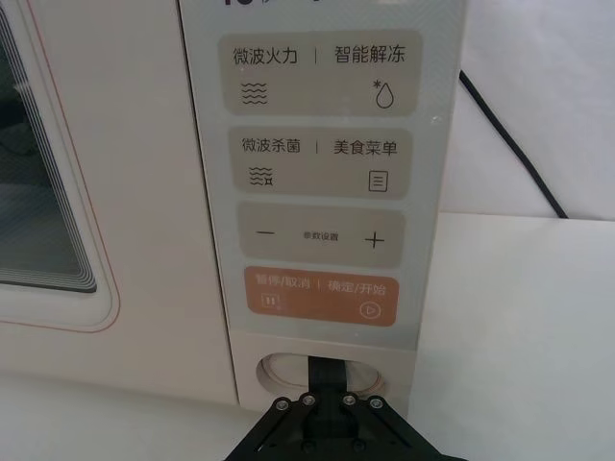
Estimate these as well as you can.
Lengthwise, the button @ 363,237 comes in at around 0.058 meters.
